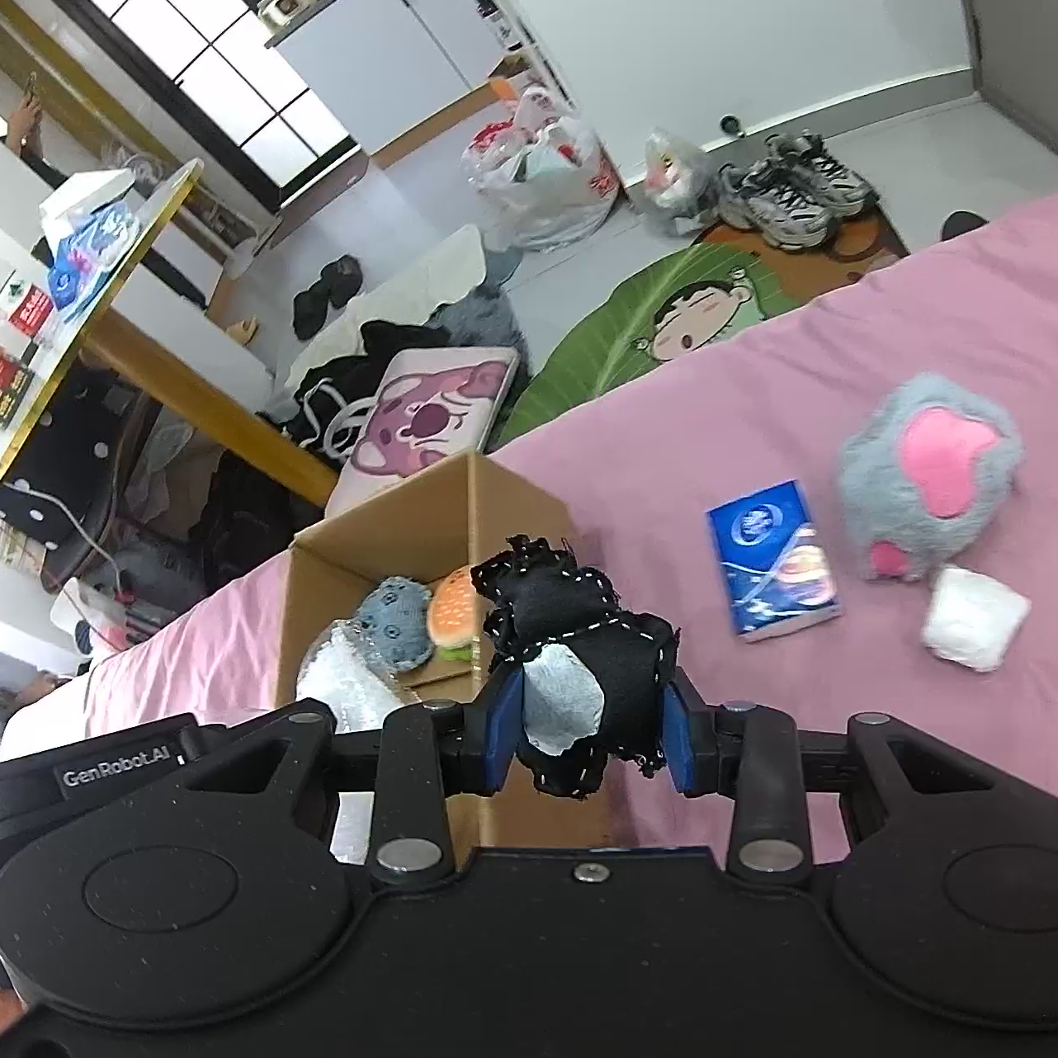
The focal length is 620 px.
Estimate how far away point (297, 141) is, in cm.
217.2
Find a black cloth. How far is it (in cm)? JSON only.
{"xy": [581, 647], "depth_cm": 12.7}
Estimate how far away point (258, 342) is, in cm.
178.3
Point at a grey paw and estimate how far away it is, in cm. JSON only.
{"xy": [933, 481], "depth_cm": 22.7}
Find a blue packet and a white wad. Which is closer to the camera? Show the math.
Blue packet: pixel (776, 559), depth ≈ 28.7 cm
White wad: pixel (975, 617), depth ≈ 22.1 cm
Comparison: 22.1 < 28.7
Closer: white wad
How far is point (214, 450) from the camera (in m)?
1.306
